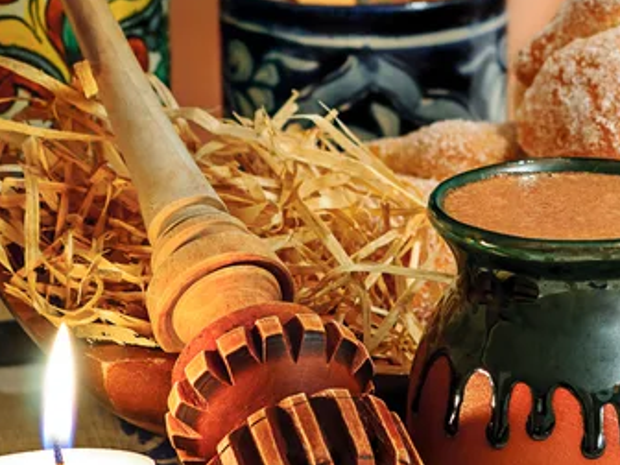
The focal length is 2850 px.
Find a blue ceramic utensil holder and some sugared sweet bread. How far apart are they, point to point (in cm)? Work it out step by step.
Blue ceramic utensil holder: at (362, 52), depth ≈ 90.5 cm
Sugared sweet bread: at (447, 148), depth ≈ 85.2 cm
Gap across the image ≈ 3.9 cm
Depth gap = 90.5 - 85.2 = 5.3 cm
Straight-line distance = √(gap across the image² + depth gap²) = √(3.9² + 5.3²) = 6.6 cm
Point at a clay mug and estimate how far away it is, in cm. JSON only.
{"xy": [600, 384], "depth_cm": 70.1}
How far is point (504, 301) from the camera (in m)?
0.71
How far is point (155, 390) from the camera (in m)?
0.75
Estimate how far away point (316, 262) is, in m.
0.81
